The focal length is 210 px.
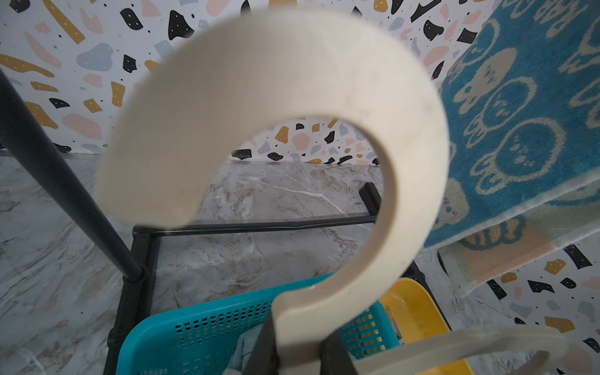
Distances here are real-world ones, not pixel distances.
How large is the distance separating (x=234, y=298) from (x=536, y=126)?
35.9 cm

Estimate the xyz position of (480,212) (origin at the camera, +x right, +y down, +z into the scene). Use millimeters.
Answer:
(175, 16, 200)

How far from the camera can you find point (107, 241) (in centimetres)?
23.7

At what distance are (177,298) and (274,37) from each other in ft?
1.398

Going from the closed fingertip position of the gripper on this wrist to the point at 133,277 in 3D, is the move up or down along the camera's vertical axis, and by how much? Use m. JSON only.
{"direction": "down", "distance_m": 0.064}

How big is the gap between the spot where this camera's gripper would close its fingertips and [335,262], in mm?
416

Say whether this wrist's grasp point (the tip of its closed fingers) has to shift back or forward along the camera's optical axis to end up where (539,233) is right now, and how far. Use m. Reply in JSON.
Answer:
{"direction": "forward", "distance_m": 0.074}

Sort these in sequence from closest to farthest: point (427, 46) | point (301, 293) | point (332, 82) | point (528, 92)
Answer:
point (332, 82)
point (301, 293)
point (528, 92)
point (427, 46)

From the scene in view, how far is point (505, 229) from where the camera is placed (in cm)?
19.2

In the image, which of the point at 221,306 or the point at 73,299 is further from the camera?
the point at 73,299

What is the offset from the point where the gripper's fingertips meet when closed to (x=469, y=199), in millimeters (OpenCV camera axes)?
(176, -46, 118)

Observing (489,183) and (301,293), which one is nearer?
(301,293)

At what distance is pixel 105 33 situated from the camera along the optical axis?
12.73 inches

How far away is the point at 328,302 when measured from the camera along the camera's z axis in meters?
0.065

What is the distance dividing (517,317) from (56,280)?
98.6 cm

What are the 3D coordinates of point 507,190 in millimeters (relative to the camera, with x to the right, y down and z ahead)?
(184, -4, 183)

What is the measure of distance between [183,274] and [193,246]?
52 mm

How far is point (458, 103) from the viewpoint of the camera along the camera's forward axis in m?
0.263

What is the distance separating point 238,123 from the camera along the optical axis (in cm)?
4.2

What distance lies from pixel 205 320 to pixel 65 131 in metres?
0.437

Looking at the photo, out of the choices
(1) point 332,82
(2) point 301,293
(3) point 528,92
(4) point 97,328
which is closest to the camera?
(1) point 332,82

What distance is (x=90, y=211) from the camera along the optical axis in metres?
0.202

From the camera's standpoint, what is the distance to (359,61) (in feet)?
0.130

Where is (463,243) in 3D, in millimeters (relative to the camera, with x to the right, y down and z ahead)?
(178, 48, 223)

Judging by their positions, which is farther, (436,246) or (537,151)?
(436,246)

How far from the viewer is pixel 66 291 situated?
0.323m

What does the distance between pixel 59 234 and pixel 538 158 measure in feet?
2.113
